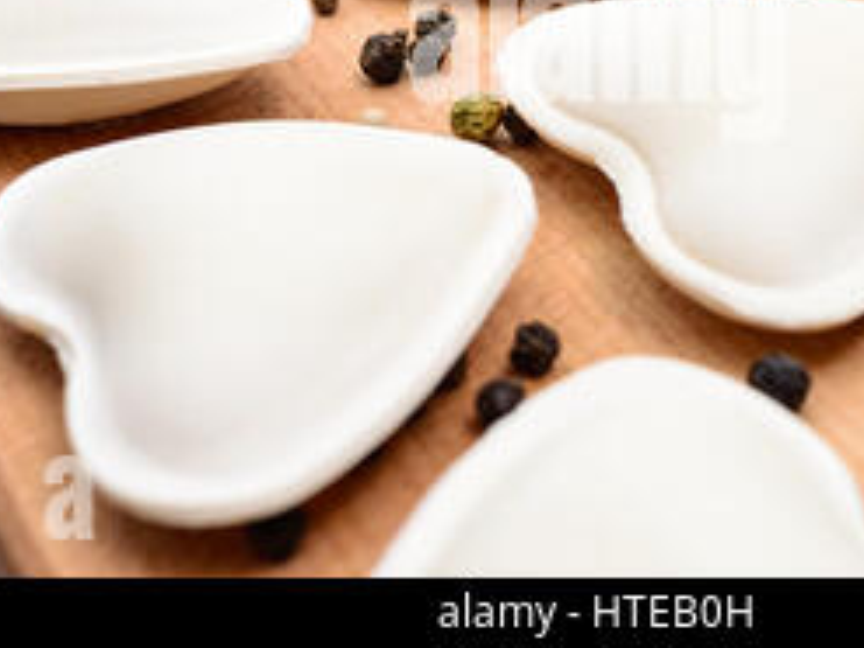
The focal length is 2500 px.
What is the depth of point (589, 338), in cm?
24.6
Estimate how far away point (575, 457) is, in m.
0.22
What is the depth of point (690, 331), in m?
0.25
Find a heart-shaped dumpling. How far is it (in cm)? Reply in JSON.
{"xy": [250, 299], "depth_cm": 23.5}
